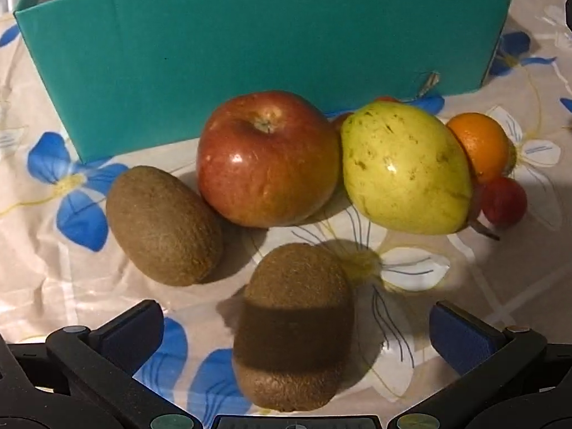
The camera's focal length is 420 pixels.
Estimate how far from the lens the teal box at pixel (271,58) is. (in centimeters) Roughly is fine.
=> 21 cm
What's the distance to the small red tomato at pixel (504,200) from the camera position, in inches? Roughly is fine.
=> 8 in
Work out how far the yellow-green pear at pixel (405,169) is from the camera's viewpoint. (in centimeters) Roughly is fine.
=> 17 cm
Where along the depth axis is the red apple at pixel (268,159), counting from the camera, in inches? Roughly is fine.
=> 7 in
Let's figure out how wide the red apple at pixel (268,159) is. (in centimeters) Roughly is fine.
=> 6 cm
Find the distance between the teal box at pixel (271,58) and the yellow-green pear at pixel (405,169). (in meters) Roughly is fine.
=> 0.10 m
